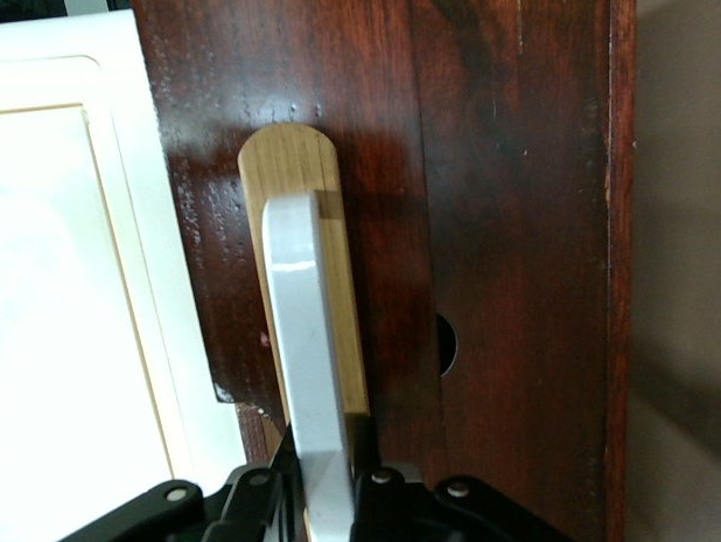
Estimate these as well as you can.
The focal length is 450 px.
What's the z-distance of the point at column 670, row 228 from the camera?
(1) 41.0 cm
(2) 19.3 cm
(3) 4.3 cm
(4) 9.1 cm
(2) 19.3 cm
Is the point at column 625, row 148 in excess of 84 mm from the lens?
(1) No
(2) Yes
(2) Yes
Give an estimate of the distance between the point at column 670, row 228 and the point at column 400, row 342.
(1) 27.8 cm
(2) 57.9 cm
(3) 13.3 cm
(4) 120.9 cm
(3) 13.3 cm
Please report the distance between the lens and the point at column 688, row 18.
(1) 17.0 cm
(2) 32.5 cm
(1) 17.0 cm
